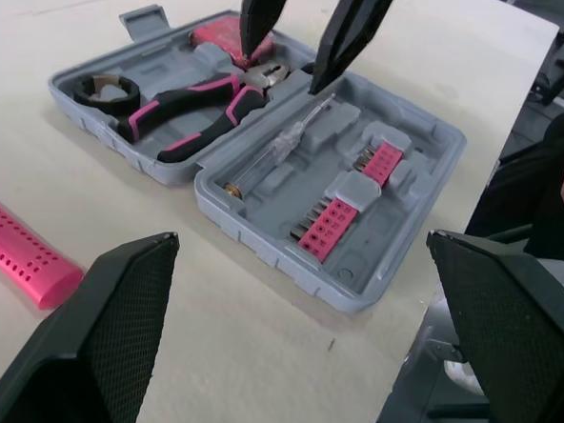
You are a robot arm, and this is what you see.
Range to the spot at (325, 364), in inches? 7.0 inches
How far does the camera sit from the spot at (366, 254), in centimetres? 21.6 centimetres
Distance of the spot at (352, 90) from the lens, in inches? 12.6 inches
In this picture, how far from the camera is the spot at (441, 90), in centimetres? 38.5 centimetres
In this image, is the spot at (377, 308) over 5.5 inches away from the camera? yes
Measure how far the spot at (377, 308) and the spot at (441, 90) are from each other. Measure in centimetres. 27.7 centimetres
